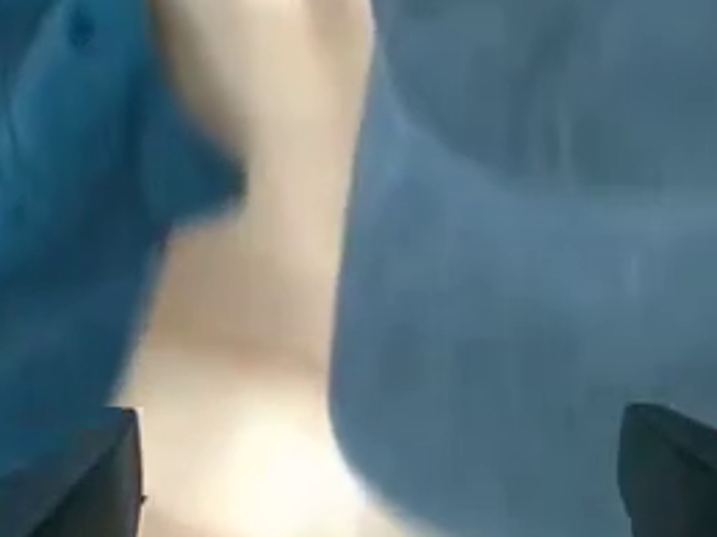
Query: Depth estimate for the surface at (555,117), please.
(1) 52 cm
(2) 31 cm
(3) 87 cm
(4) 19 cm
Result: (4) 19 cm
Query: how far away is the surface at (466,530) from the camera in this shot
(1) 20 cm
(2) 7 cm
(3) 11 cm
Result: (1) 20 cm
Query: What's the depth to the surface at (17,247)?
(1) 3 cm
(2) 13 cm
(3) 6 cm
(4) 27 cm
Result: (4) 27 cm
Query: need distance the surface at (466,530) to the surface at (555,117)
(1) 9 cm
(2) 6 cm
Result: (1) 9 cm
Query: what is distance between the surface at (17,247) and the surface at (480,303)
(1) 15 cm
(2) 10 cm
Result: (1) 15 cm
